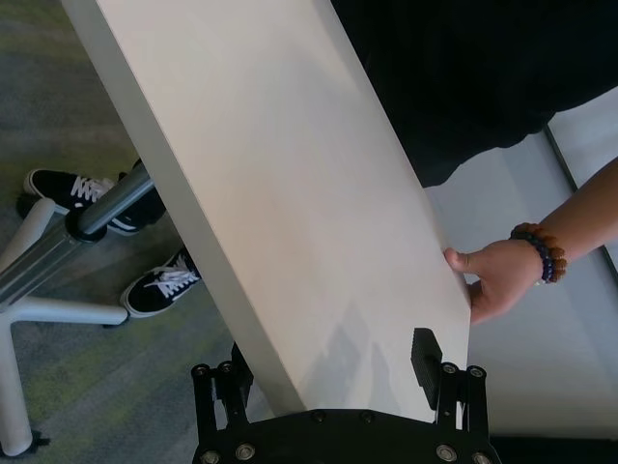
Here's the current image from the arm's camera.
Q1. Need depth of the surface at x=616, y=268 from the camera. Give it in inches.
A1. Estimated at 43.3in.

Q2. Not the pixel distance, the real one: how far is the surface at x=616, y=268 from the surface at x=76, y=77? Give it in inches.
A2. The distance is about 65.6in.

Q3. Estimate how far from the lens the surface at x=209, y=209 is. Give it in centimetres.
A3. About 14.3cm from the camera.

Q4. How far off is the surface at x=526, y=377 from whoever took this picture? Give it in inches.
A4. It's about 52.5in away.

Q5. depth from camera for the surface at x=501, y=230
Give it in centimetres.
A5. Around 122.3cm.

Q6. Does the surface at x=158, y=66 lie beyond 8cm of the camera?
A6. Yes

